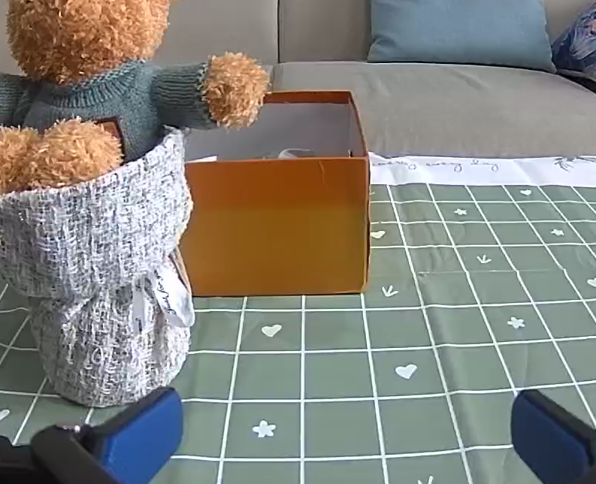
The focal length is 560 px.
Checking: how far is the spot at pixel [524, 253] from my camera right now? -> 49.9 centimetres
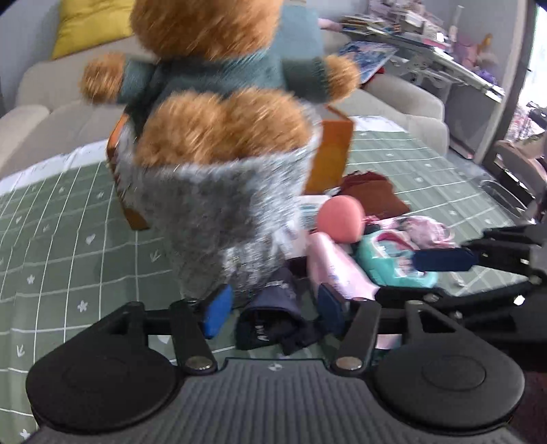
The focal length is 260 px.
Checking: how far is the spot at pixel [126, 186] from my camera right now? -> 12.3 centimetres
